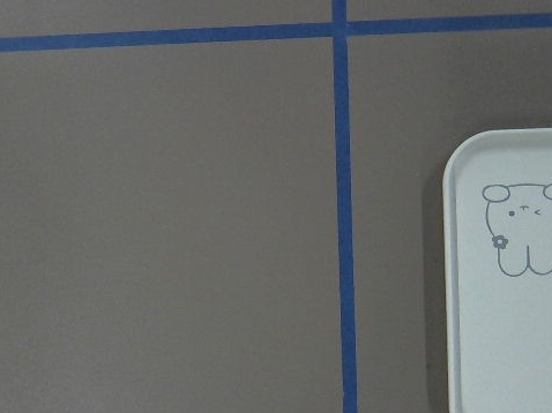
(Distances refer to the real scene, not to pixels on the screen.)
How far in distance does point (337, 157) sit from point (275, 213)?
0.188ft

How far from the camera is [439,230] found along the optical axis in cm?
36.9

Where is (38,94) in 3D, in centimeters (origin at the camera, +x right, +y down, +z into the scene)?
(-16.6, -7.9, 37.2)

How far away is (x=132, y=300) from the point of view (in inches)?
14.55

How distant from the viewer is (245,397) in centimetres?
36.8

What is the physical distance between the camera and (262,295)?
369mm

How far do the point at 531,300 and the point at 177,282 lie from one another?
9.48 inches

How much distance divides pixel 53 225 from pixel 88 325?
0.07 metres

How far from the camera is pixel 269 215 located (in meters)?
0.37

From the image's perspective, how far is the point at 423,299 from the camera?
14.49 inches

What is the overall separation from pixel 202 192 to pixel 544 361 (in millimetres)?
259

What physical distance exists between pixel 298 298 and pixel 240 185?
88 mm

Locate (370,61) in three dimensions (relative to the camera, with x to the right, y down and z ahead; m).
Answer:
(0.063, -0.098, 0.370)

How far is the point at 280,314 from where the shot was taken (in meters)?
0.37

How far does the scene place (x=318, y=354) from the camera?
1.209 feet

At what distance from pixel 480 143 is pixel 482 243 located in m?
0.07

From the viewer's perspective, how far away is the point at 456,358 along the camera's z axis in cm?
36.6

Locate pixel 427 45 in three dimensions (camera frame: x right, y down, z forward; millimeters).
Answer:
(102, -108, 370)
